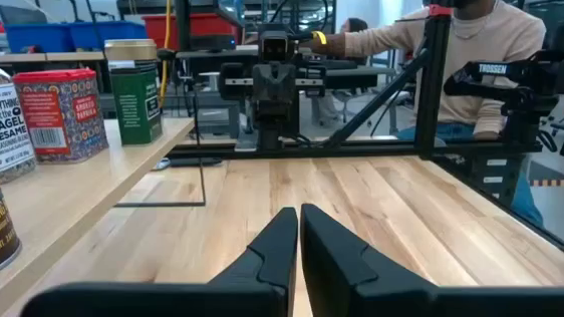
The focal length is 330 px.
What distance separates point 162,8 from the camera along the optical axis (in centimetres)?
436.2

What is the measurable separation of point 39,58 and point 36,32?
283mm

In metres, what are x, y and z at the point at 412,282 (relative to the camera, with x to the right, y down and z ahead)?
(0.023, 0.022, 0.058)

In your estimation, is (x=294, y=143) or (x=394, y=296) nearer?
(x=394, y=296)

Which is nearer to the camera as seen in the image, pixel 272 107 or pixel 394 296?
pixel 394 296

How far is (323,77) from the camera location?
1.965 feet

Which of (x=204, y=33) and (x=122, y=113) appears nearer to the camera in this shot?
(x=122, y=113)

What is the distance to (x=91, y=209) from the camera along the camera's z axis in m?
0.214

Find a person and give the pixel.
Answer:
(470,40)

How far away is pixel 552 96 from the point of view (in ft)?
2.423

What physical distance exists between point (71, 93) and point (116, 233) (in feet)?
0.792

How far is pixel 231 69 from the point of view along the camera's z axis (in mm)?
580

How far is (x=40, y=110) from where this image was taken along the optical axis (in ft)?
0.905

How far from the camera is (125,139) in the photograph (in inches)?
13.57

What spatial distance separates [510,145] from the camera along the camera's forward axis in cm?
78.5

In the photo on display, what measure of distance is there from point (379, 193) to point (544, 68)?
478 mm

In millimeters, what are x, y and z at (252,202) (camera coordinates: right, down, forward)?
(-51, 75, 553)

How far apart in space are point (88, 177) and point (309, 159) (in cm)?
55.2
